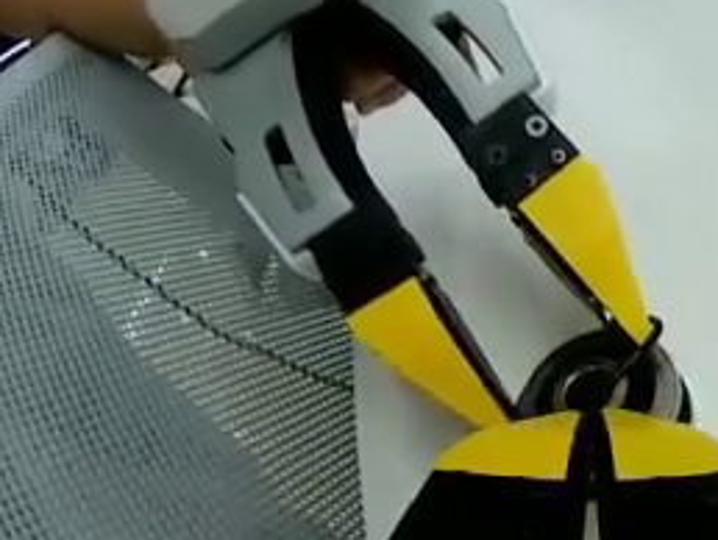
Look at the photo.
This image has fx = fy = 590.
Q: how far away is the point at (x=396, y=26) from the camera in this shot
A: 5.8 inches
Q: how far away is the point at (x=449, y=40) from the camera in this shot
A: 5.8 inches
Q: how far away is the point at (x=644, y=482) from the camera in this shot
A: 3.0 inches
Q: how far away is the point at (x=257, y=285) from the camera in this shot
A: 10.6 inches
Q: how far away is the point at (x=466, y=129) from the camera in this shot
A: 5.5 inches
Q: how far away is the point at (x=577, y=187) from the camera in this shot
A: 5.1 inches
